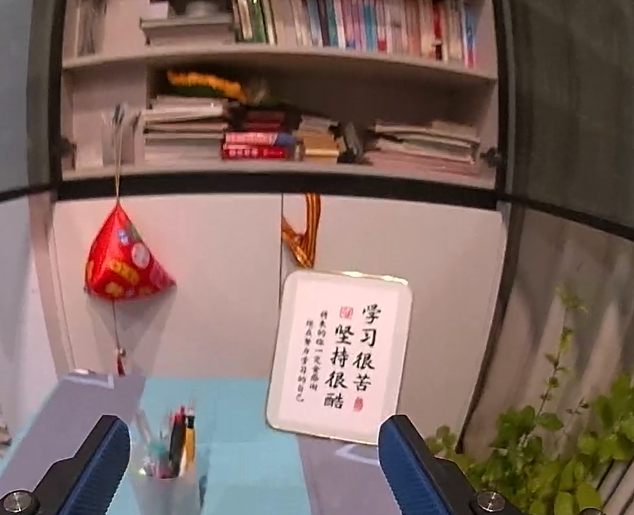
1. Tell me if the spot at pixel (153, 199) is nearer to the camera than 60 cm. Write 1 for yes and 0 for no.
0
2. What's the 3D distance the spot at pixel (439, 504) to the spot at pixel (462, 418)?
109.1 cm
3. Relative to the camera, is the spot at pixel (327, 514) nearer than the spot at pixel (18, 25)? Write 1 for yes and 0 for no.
1
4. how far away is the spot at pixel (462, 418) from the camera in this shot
101.6 cm
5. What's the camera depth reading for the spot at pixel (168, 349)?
86.4 cm
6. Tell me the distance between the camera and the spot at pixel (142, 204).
78.2 cm
